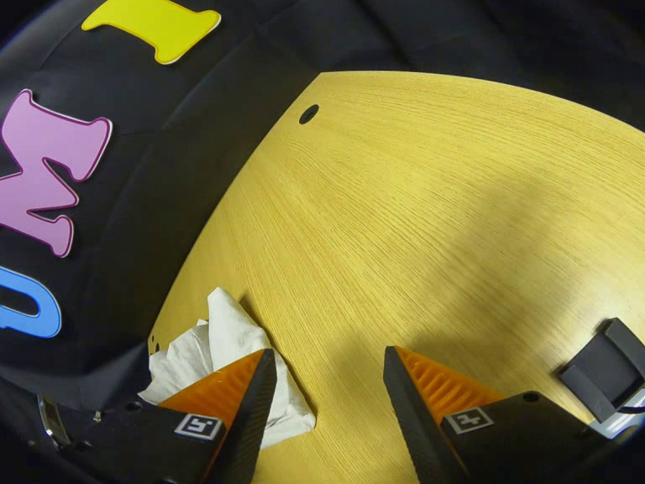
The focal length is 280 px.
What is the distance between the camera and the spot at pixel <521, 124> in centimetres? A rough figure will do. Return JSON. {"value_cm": 17}
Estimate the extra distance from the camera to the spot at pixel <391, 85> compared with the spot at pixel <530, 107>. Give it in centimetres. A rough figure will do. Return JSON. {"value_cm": 17}
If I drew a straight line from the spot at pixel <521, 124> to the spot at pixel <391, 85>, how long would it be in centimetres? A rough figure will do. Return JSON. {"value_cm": 23}
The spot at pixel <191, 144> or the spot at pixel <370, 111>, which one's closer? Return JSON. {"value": "spot at pixel <370, 111>"}
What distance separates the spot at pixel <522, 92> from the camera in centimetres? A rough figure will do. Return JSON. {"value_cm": 17}
